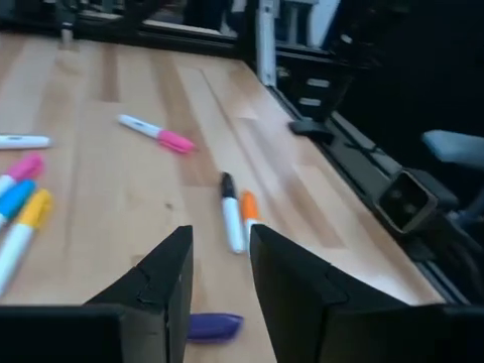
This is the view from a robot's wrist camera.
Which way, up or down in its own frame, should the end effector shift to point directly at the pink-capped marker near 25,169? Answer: down
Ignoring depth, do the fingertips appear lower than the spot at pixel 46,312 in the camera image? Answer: no
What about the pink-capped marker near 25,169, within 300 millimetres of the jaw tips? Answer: yes
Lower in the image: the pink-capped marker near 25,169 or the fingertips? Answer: the fingertips
